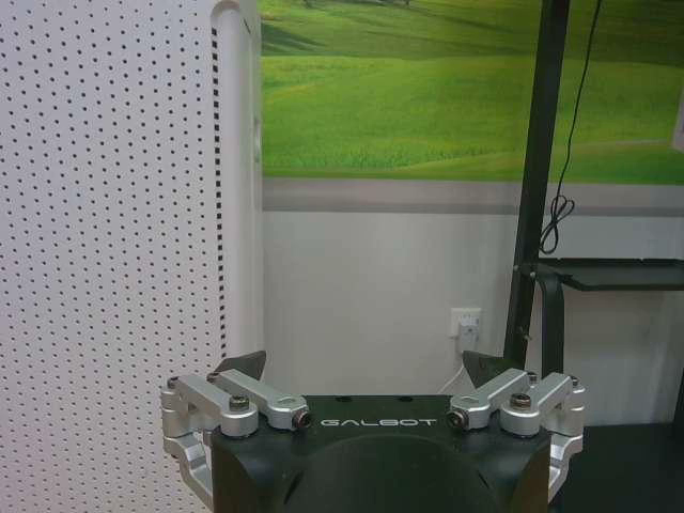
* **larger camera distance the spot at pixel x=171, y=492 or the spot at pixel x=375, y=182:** spot at pixel x=375, y=182
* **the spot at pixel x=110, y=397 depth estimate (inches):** 22.6
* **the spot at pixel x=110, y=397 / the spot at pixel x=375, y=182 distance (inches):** 28.9
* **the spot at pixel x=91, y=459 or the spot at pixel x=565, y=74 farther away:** spot at pixel x=565, y=74
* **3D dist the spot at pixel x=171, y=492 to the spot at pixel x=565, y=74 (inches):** 47.4
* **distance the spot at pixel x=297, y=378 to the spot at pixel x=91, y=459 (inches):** 24.1
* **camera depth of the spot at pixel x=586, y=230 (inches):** 43.8
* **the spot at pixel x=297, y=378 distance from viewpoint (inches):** 45.5
